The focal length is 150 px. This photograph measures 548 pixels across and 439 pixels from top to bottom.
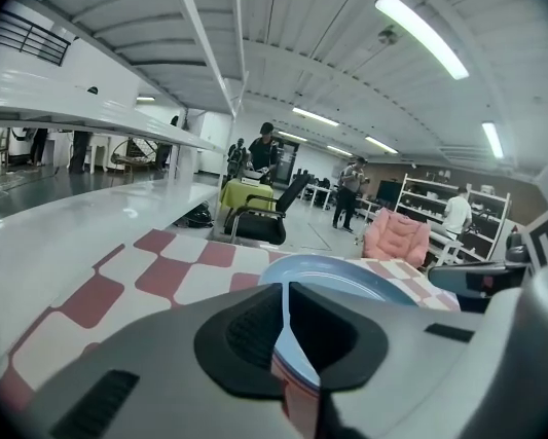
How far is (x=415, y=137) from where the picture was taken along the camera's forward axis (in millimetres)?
2770

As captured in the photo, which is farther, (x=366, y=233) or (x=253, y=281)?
(x=366, y=233)

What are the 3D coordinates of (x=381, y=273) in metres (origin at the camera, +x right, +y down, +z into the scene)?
(0.284, 0.150, 0.349)

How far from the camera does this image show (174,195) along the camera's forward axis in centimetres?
100.2

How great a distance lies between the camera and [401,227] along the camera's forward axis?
146.2 cm

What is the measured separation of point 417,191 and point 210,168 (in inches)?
258.45

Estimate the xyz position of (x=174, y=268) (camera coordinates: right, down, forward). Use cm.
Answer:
(-16.4, 8.3, 22.9)

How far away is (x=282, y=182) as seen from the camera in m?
5.510

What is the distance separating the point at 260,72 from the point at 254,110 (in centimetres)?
218.2

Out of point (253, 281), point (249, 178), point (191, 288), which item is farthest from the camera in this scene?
point (249, 178)

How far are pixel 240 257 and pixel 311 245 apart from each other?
2.126 metres

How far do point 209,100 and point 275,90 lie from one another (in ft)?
9.752

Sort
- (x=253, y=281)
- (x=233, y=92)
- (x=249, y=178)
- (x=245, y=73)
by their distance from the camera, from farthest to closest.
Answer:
(x=233, y=92) > (x=249, y=178) > (x=245, y=73) > (x=253, y=281)

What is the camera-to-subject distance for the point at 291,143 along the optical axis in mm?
5095

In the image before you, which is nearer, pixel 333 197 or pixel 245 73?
pixel 245 73

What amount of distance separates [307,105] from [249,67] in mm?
1847

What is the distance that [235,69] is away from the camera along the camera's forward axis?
1.093m

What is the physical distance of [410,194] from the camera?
3538mm

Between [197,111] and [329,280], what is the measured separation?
6.544 ft

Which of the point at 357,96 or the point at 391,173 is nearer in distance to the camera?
the point at 357,96

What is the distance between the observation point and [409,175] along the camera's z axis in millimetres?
3841

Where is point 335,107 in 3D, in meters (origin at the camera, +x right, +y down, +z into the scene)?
(1.504, -2.774, 3.105)

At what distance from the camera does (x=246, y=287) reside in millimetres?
237
